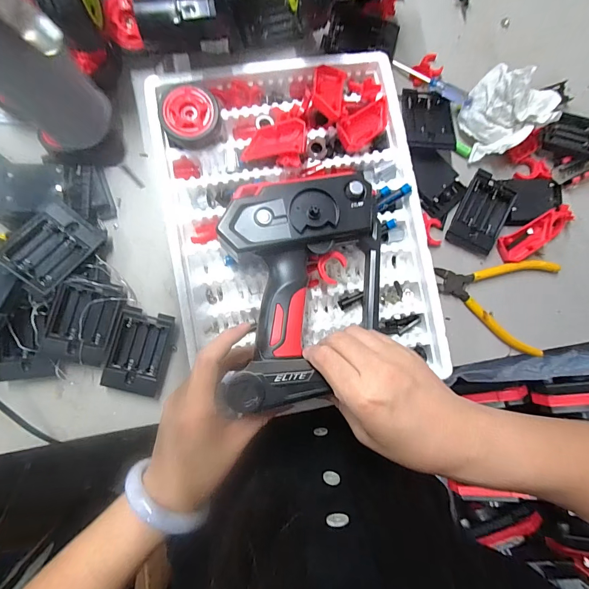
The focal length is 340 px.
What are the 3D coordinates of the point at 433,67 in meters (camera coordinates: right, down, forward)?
(0.161, -0.263, 0.391)

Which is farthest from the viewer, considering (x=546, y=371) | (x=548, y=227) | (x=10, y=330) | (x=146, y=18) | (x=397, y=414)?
(x=546, y=371)

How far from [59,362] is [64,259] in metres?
0.10

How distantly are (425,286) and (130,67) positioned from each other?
39.7 centimetres

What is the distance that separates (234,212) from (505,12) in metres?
0.43

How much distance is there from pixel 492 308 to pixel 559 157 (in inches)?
7.93

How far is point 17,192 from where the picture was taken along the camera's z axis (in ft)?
1.08

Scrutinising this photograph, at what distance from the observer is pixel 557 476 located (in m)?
0.22

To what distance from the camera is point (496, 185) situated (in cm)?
38.6

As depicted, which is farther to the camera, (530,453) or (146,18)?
(146,18)

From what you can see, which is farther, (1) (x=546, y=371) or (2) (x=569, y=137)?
(1) (x=546, y=371)

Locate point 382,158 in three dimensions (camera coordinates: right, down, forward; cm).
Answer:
(9.3, -14.4, 35.9)

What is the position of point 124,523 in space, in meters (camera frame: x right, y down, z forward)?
(-0.124, 0.168, 0.248)

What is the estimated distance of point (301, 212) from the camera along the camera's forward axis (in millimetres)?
289

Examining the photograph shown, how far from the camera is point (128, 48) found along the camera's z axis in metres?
0.36

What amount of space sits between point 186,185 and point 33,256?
0.16m

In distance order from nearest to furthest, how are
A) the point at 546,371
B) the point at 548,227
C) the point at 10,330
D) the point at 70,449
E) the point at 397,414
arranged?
the point at 397,414 < the point at 10,330 < the point at 548,227 < the point at 546,371 < the point at 70,449

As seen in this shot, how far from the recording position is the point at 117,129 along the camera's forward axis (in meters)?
0.36

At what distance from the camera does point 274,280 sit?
0.30 metres

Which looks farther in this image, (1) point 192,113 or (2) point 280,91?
(2) point 280,91

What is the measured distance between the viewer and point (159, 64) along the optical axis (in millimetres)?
375

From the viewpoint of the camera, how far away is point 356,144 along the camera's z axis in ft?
1.14

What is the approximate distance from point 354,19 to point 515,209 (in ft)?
0.93
